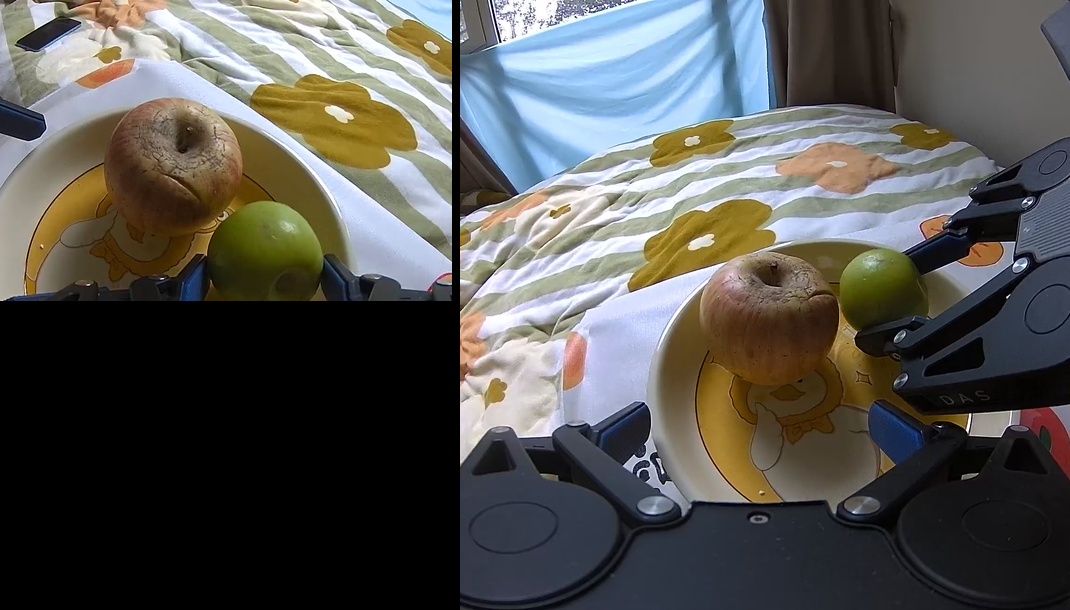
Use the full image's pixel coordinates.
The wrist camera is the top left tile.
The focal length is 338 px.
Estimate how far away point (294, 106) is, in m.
0.574
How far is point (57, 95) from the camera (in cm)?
23.1
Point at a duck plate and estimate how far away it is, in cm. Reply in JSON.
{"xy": [6, 192], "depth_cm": 14.7}
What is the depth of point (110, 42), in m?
0.601
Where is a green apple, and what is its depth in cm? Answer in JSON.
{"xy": [266, 259], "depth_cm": 11.7}
